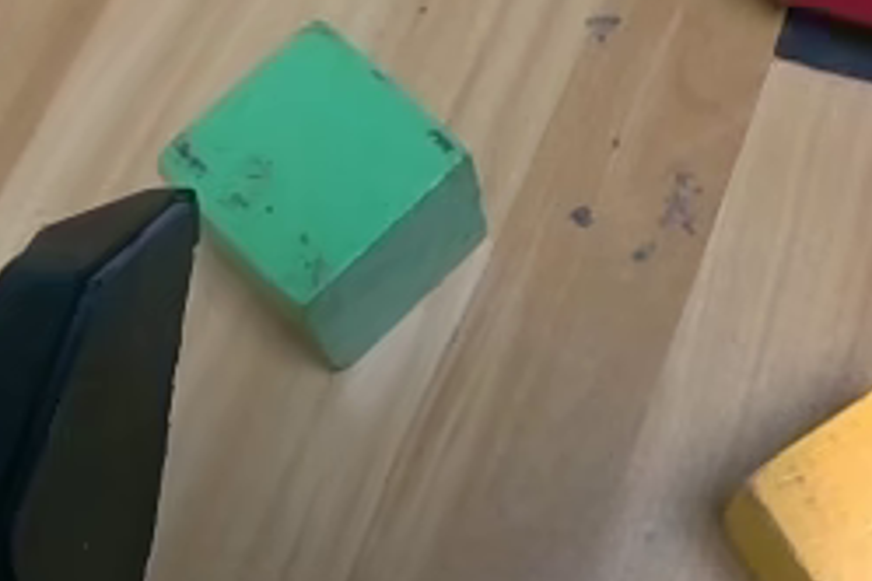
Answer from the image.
Taking image rows numbered from the bottom, is the row of the small matte muted green cube located at x=327, y=176 minus the row of the yellow block located at x=870, y=526 negative or positive? Return JSON. -> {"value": "positive"}
Coming at the small matte muted green cube located at x=327, y=176 from the side opposite the yellow block located at x=870, y=526: is that the right or left in the camera image? Return JSON. -> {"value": "left"}
If a level laser beam moves downward across the image from its top, which of the small matte muted green cube located at x=327, y=176 or the yellow block located at x=870, y=526 does it cross first? Return JSON. -> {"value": "the small matte muted green cube"}
Reading the scene right to left like a line of text, which comes first, the small matte muted green cube located at x=327, y=176 or the yellow block located at x=870, y=526? Return JSON. -> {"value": "the yellow block"}
